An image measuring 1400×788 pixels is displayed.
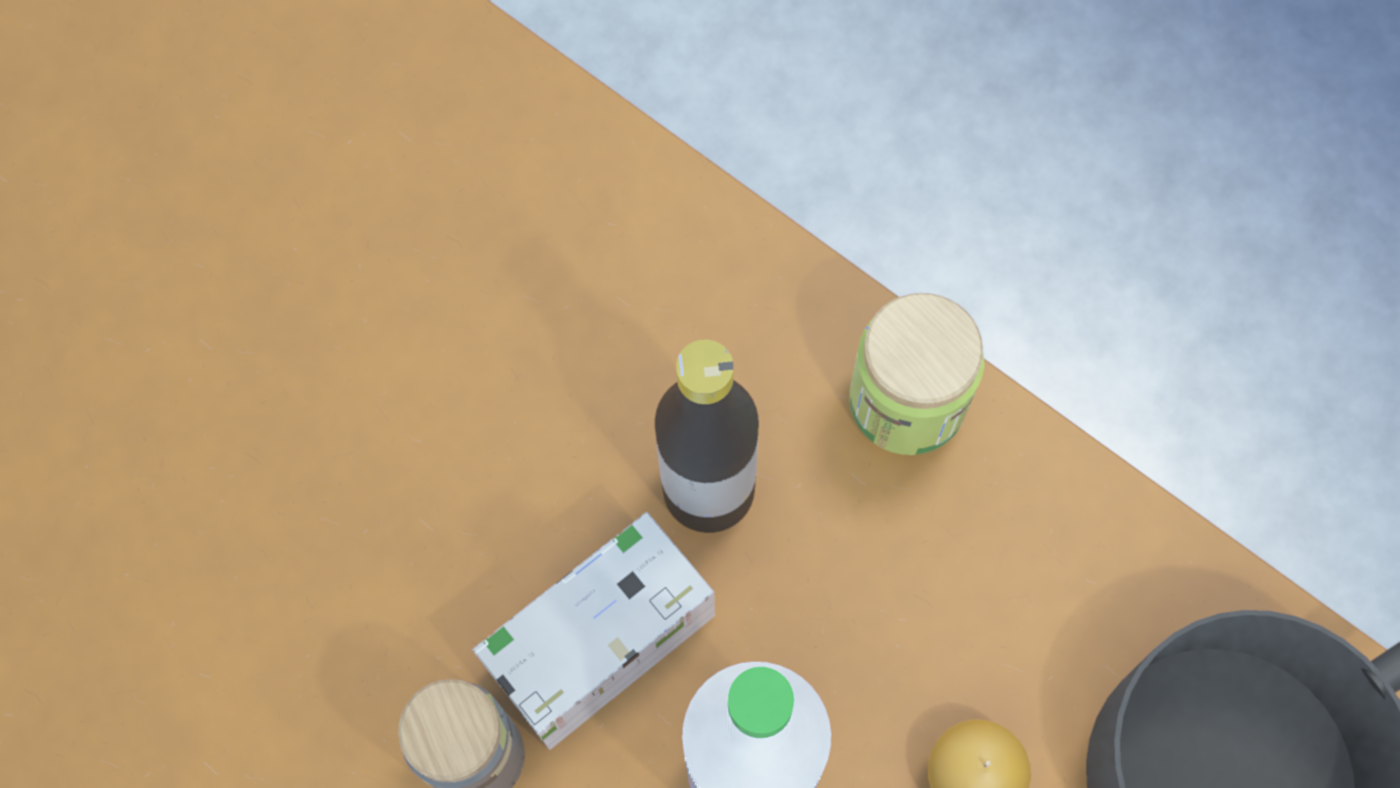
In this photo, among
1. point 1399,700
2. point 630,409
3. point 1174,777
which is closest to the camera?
point 1399,700

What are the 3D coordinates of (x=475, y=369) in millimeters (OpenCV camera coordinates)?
(-149, -16, 1154)

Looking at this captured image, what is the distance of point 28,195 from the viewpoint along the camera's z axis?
1200 millimetres

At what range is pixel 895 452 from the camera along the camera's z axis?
1.12m

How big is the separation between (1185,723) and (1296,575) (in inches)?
39.14

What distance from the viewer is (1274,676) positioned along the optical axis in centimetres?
107.6

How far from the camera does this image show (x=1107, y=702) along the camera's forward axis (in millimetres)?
1055

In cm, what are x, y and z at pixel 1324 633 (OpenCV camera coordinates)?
(35.8, 13.7, 99.3)

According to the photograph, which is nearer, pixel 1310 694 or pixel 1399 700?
pixel 1399 700

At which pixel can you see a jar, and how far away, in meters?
(916, 373), 1.039 meters

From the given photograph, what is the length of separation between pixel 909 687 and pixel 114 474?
1.747 ft

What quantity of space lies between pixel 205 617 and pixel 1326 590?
1.35 meters

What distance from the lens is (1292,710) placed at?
3.506 feet

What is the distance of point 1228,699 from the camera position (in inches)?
42.19

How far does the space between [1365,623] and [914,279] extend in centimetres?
65.1

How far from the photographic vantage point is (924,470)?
1127 millimetres

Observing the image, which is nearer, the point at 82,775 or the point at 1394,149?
the point at 82,775

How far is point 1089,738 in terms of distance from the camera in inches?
42.04
